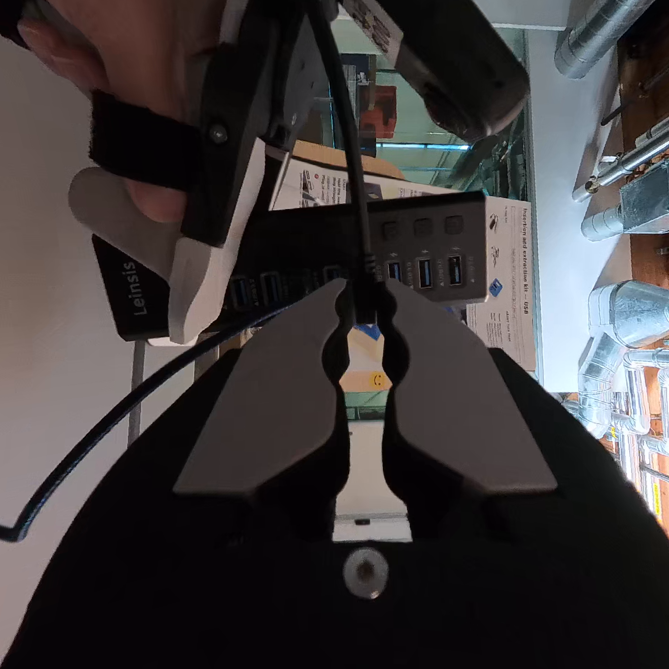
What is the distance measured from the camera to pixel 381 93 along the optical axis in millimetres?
3651

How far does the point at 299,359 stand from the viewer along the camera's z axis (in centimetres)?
9.4

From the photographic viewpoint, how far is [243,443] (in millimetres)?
76

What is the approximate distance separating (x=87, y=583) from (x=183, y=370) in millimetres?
590

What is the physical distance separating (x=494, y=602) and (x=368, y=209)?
14.1 cm

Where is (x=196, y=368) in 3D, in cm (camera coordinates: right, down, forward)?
(-25.1, 5.9, 75.5)

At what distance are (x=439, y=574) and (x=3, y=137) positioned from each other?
0.390m

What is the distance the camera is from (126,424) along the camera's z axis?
47.1 cm

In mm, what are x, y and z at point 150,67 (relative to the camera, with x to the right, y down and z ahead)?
(-57, -84, 120)

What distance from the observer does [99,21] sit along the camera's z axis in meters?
0.114

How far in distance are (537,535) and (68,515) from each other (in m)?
0.444

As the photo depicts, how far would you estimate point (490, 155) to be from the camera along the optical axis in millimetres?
4330

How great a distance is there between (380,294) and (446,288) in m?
0.055

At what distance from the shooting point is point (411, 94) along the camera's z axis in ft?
13.934

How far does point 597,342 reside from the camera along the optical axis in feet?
8.477

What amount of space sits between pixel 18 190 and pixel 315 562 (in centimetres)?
37.3

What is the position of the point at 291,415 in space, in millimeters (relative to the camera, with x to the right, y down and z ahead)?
(-8, 16, 80)

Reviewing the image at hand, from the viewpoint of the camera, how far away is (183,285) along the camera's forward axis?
148 mm
